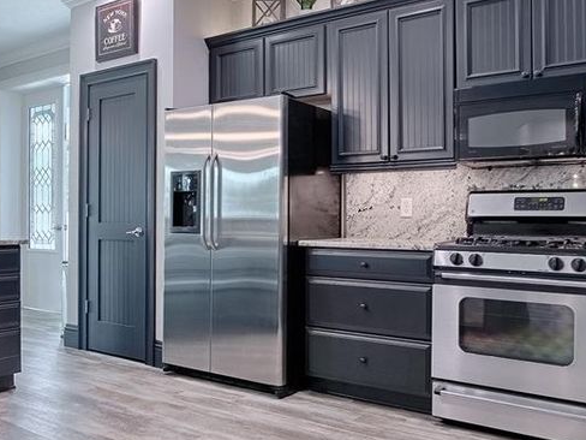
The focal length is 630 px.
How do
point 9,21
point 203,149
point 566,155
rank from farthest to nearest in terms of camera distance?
point 9,21 > point 203,149 > point 566,155

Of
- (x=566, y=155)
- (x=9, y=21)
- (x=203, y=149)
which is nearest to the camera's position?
(x=566, y=155)

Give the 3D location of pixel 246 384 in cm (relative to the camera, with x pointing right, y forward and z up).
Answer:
(-30, 390, -103)

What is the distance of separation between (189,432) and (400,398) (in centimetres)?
123

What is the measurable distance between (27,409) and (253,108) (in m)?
2.16

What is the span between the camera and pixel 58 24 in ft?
18.9

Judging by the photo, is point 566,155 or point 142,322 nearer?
point 566,155

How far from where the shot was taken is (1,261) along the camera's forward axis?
3.53 m

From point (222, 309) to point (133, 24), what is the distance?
2.20m

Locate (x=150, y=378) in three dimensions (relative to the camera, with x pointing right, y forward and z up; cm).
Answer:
(-94, 401, -104)

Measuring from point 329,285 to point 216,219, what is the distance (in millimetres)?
811

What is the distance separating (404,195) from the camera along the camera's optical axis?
4096 mm

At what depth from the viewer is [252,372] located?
149 inches

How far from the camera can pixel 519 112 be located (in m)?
3.47

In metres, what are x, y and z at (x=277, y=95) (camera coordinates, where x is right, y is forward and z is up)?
(-0.10, 3.70, 0.71)

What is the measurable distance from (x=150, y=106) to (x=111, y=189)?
707mm

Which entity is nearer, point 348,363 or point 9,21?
point 348,363

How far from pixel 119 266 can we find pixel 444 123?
2431 mm

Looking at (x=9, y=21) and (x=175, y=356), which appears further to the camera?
(x=9, y=21)

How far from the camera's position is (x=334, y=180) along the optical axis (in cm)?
427

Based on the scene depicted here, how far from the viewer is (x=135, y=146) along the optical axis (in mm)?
4513

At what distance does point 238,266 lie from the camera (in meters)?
3.86

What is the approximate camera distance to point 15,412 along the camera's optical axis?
10.2 ft
